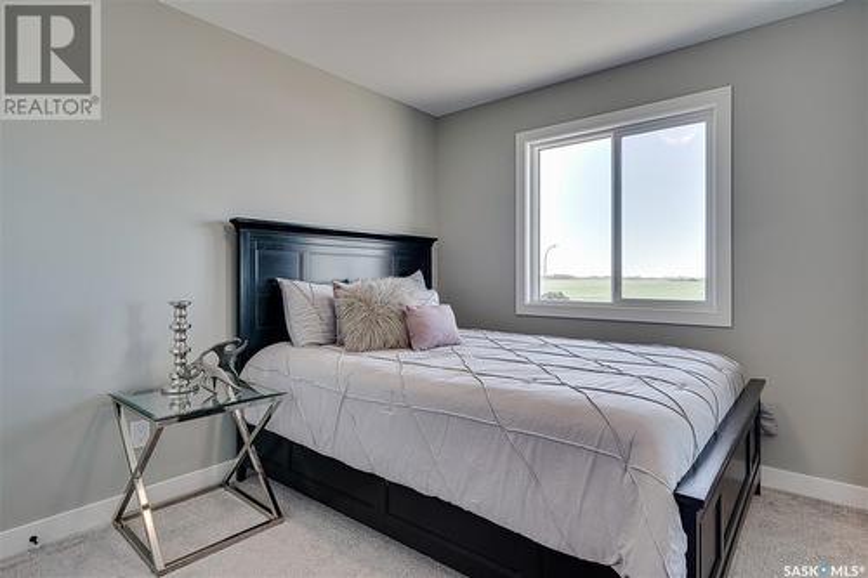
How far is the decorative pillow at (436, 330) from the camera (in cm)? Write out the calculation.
Edge pixels: (406, 327), (457, 327)
Real span ≈ 28.9 cm
Span in pixels = 457 − 406 = 51 px
Focal length ≈ 470 px
Depth = focal length × real span ÷ span in pixels = 470 × 28.9 ÷ 51 = 266.3 cm
